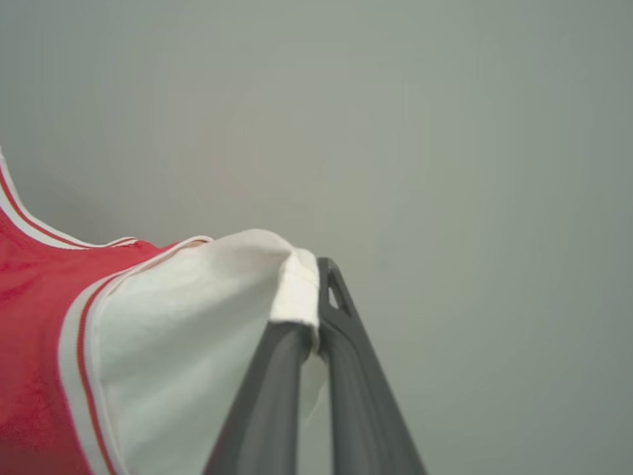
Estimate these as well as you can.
The distance from the camera to the point at x=459, y=28 is 0.295m.
The distance from the camera to the point at x=571, y=106 is 0.293m.
The distance from the camera to the point at x=585, y=208 is 0.297m.
The distance from the camera to the point at x=192, y=80 is 0.300m.
The distance from the camera to the point at x=556, y=82 is 0.292m.
The distance from the camera to the point at x=353, y=102 is 0.311m.
